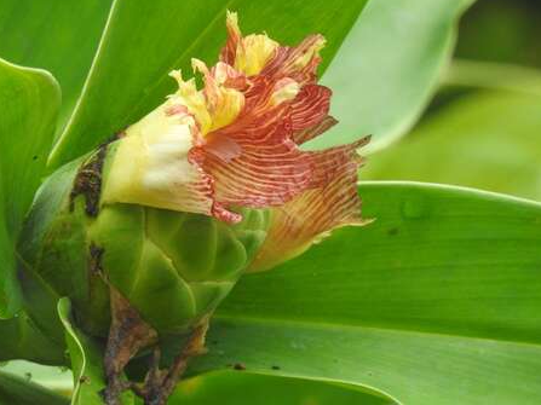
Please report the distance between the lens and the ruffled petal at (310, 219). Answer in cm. 45.2
